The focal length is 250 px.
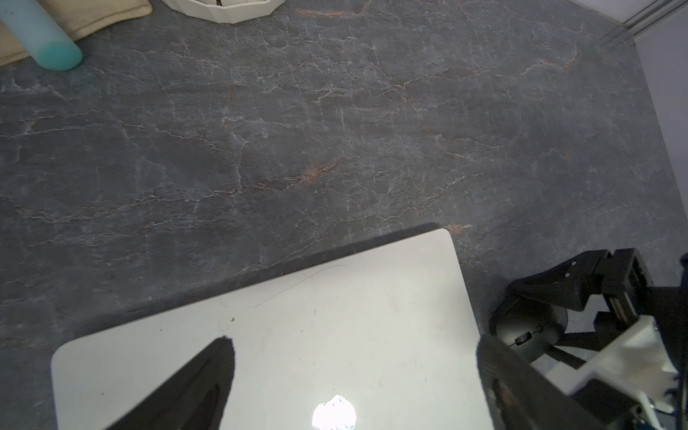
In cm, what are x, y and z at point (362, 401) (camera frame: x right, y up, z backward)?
(1.5, -14.2, -20.8)

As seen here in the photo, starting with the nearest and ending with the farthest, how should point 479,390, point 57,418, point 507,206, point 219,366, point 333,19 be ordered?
point 219,366
point 57,418
point 479,390
point 333,19
point 507,206

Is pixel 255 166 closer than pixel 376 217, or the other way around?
pixel 255 166

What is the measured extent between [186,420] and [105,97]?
9.03 inches

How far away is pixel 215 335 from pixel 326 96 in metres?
0.219

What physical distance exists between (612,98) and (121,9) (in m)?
0.696

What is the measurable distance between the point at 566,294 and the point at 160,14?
0.408 meters

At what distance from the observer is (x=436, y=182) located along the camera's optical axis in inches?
10.86

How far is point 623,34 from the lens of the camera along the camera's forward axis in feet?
1.616

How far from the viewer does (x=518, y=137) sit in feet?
1.090

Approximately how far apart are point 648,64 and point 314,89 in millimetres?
724

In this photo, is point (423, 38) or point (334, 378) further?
point (423, 38)

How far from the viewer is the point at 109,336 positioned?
167mm

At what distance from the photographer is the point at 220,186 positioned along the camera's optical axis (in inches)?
8.18

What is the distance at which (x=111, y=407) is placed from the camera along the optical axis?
0.167 meters

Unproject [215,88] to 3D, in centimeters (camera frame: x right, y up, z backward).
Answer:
(-11.2, 10.4, -22.1)

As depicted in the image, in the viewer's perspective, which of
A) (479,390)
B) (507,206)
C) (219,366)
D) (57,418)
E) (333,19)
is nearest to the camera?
(219,366)

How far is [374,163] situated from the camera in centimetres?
25.6

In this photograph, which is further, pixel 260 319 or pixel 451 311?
pixel 451 311

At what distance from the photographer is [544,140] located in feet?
1.143

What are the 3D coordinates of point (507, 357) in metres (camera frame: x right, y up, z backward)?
(0.053, -0.043, -0.081)

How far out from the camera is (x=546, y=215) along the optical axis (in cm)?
32.2

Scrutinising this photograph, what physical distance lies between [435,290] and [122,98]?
0.302 m
